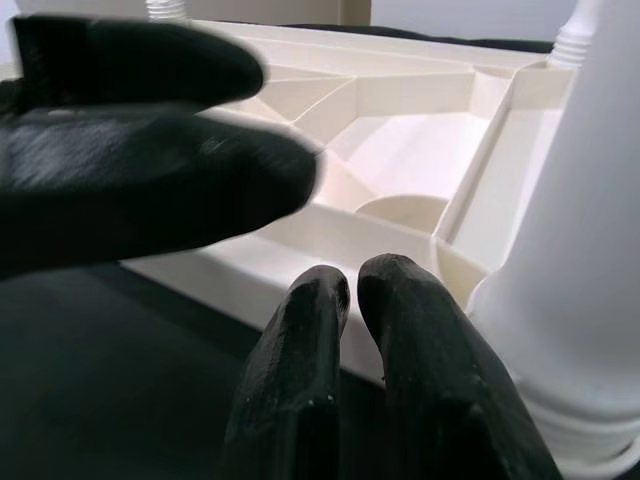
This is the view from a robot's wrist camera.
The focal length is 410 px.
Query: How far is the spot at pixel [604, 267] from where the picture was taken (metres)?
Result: Roughly 0.069 m
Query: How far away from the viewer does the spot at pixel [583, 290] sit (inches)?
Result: Roughly 2.9 in
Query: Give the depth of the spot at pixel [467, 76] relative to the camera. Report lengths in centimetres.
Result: Roughly 29.8 cm
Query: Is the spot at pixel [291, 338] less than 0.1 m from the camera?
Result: Yes
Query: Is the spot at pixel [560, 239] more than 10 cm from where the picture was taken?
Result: No
